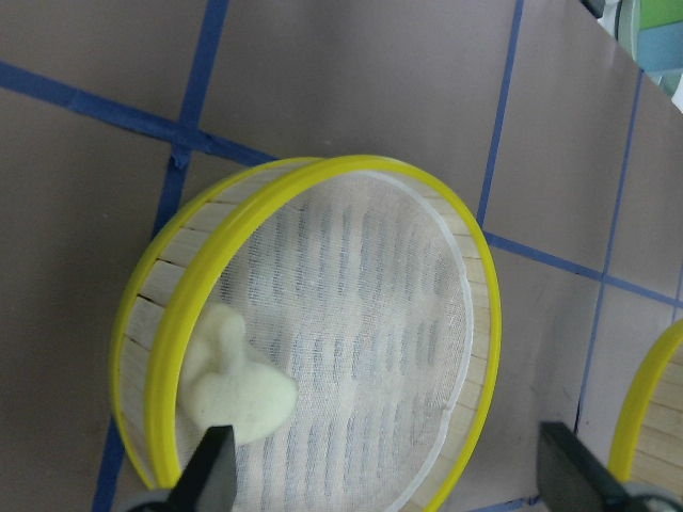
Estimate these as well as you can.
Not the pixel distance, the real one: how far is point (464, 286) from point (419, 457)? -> Approximately 11.6 cm.
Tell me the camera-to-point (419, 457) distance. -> I'd say 32.3 cm.
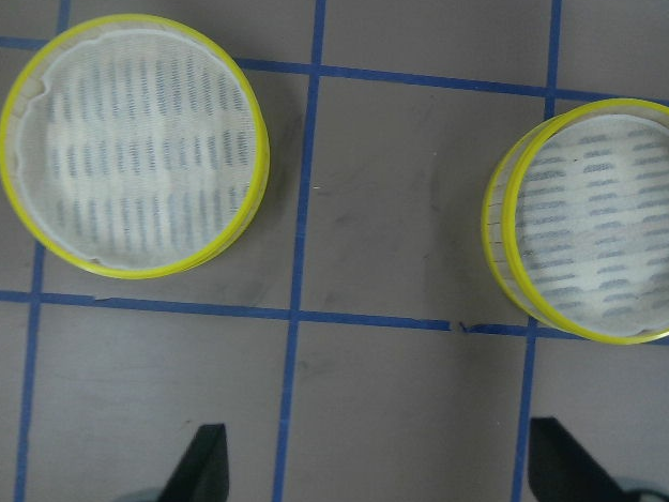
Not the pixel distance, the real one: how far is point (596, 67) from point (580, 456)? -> Approximately 48.6 cm.
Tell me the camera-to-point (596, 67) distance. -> I'd say 49.3 cm.
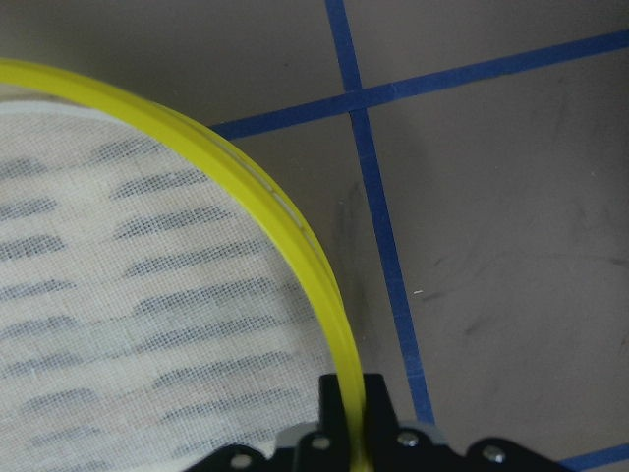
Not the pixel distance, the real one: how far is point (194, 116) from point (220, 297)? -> Approximately 11.8 cm.
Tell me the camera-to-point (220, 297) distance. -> I'd say 18.3 cm.
